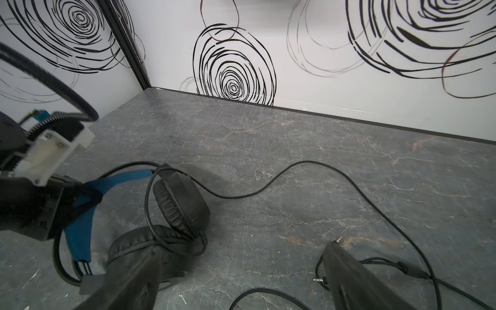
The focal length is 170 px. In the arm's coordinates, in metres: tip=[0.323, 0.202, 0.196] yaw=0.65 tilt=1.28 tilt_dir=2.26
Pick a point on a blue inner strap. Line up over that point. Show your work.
Blue inner strap: pixel (78, 230)
Spot straight below the gripper: (256, 308)
Error right in the picture ≈ -0.246 m
Error up in the picture ≈ 0.076 m
Picture right, in the arm's axes = (cos(yaw), sin(yaw)) = (cos(0.65), sin(0.65)) = (0.796, 0.605)
Picture up, in the arm's axes = (-sin(yaw), cos(yaw)) = (-0.605, 0.796)
Move = error right * picture right + error up * picture up = -0.246 * (0.796, 0.605) + 0.076 * (-0.605, 0.796) = (-0.242, -0.088) m
New position = tip + move = (0.323, 0.202) + (-0.242, -0.088) = (0.081, 0.114) m
Distance to move = sqrt((-0.242)^2 + (-0.088)^2) = 0.258 m
Lined up to begin with (within 0.02 m)? 0.258 >= 0.02, so no
